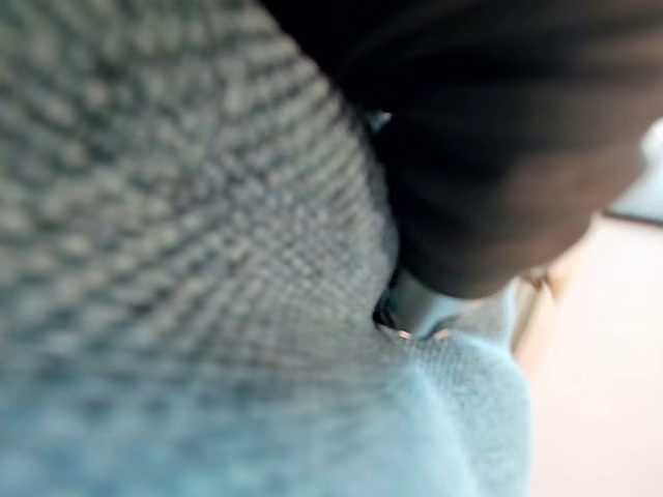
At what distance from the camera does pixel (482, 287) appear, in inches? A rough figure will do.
Approximately 3 in.

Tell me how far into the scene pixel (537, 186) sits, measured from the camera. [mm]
Approximately 56 mm.

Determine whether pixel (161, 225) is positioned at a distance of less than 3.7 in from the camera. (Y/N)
Y.

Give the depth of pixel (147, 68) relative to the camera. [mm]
Approximately 40 mm.

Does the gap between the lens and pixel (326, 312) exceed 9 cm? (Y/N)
N.

